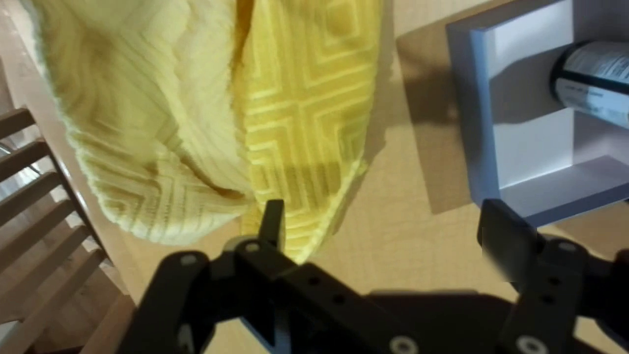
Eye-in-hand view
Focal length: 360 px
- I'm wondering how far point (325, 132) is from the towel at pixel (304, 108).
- Around 20 mm, point to point.
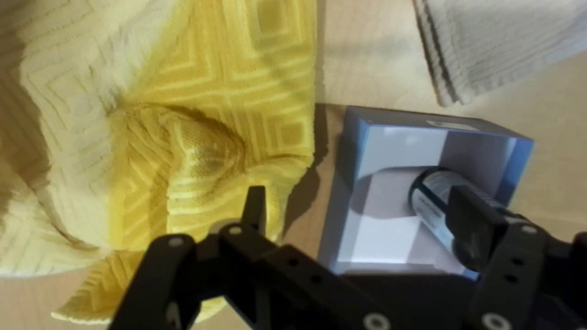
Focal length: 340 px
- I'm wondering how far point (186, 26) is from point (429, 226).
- Around 231 mm, point to point.
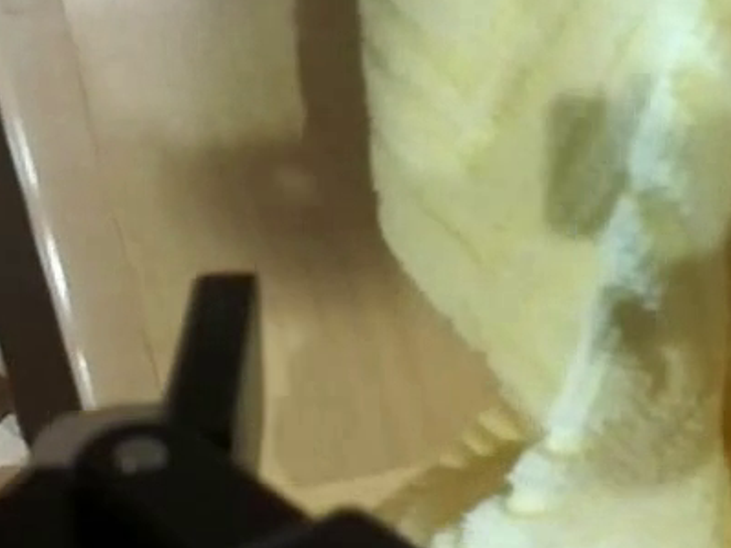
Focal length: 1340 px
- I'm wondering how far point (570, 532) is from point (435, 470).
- Around 57 mm, point to point.
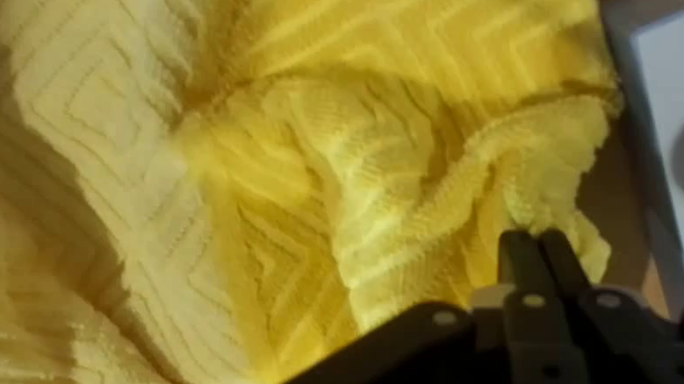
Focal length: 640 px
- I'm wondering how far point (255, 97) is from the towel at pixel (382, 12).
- Around 49 mm, point to point.
